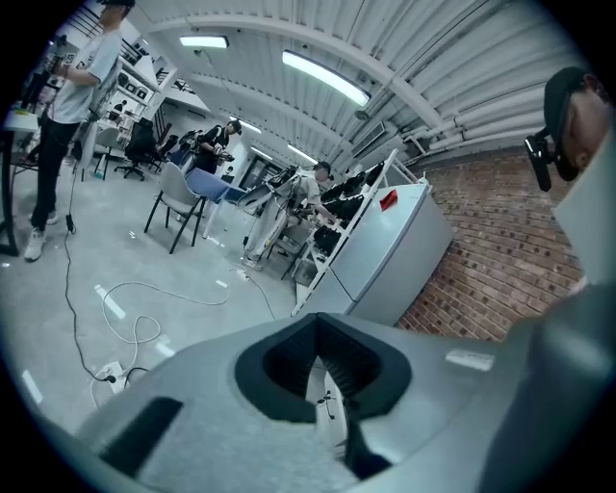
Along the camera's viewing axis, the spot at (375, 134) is 1.84 m out.
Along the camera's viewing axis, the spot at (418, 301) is 0.98 m out.
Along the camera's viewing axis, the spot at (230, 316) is 0.99 m out.
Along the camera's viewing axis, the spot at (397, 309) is 0.95 m out.
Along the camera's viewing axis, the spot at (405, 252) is 0.82 m out.
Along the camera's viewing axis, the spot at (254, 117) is 3.56 m out.
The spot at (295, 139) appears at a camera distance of 3.91 m.
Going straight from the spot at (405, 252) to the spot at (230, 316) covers 1.35 m.
